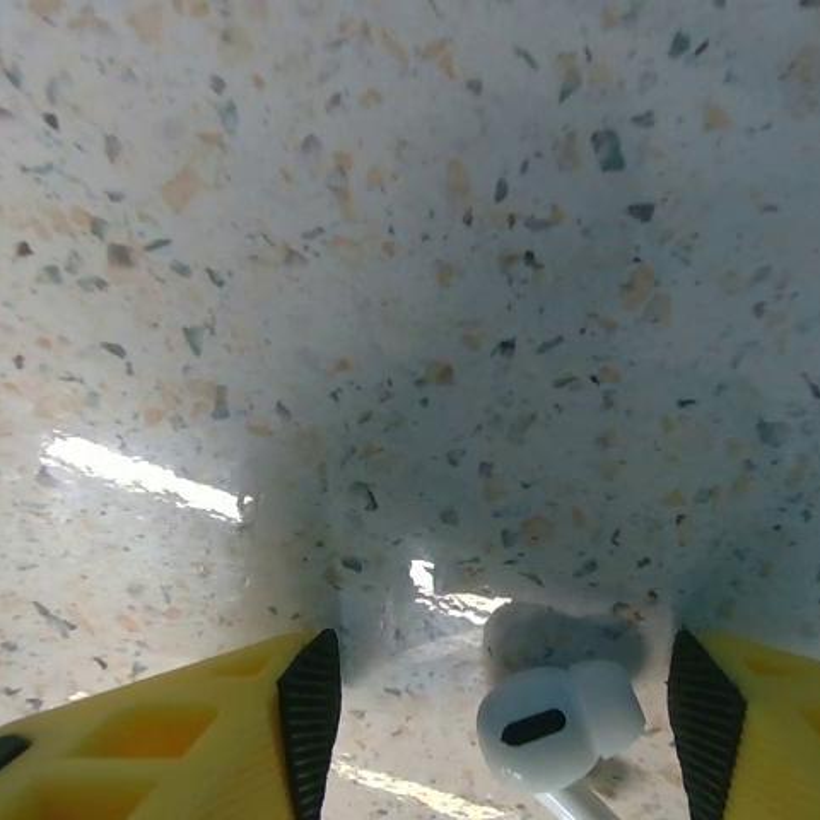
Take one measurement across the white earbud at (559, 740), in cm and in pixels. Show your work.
Physical size ≈ 2.1 cm
Endpoints: (479, 740), (632, 740)
Size in pixels = 632 - 479 = 153 px
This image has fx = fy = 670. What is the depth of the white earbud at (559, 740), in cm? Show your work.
Depth = focal length · physical size / size in pixels = 670 · 2.1 / 153 = 9.2 cm
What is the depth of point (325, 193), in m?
0.077
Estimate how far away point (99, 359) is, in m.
0.084
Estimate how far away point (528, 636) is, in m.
0.095
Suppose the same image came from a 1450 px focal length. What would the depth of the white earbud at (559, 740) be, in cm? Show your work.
Depth = focal length · physical size / size in pixels = 1450 · 2.1 / 153 = 19.9 cm
